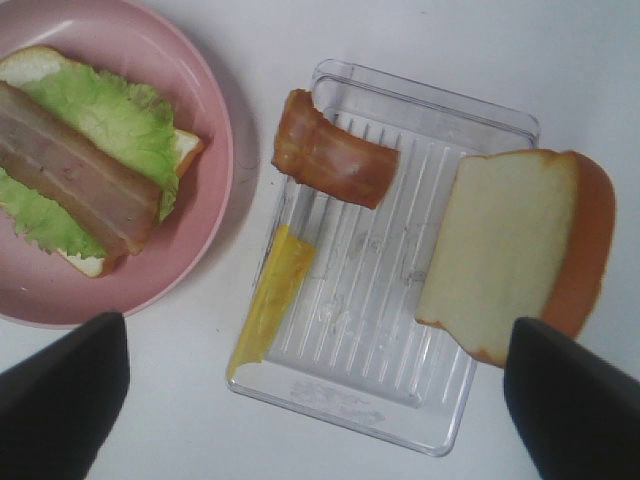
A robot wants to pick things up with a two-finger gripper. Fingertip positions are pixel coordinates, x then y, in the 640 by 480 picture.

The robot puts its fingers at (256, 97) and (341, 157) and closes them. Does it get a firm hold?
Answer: Yes

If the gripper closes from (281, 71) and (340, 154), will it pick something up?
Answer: Yes

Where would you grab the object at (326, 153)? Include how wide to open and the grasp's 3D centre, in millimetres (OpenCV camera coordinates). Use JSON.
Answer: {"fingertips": [[267, 150], [418, 140]], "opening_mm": 87, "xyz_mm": [13, -44, 287]}

